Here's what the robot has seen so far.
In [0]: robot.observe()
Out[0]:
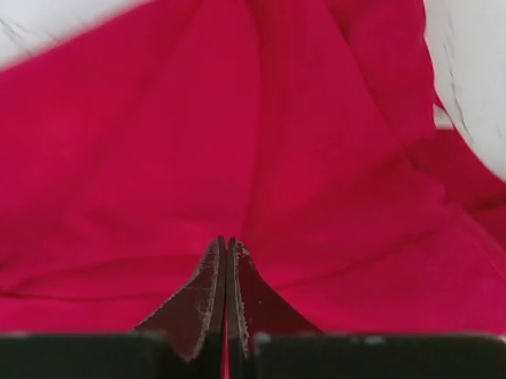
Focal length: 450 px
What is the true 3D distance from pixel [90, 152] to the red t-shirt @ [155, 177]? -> 35 millimetres
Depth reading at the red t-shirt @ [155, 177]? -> 217 millimetres
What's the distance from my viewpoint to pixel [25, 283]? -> 213 millimetres
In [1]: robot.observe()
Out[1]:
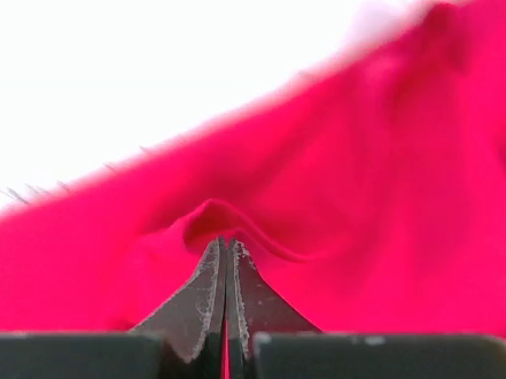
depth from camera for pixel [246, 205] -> 183 millimetres
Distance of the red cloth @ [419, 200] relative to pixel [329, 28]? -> 79 millimetres
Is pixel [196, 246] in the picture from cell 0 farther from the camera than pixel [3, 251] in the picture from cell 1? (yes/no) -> yes
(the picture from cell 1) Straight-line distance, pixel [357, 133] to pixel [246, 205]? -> 53 millimetres
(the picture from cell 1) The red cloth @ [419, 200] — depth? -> 179 millimetres
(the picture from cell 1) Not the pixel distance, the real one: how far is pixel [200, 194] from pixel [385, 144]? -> 77 millimetres
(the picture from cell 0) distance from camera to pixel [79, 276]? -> 214 millimetres
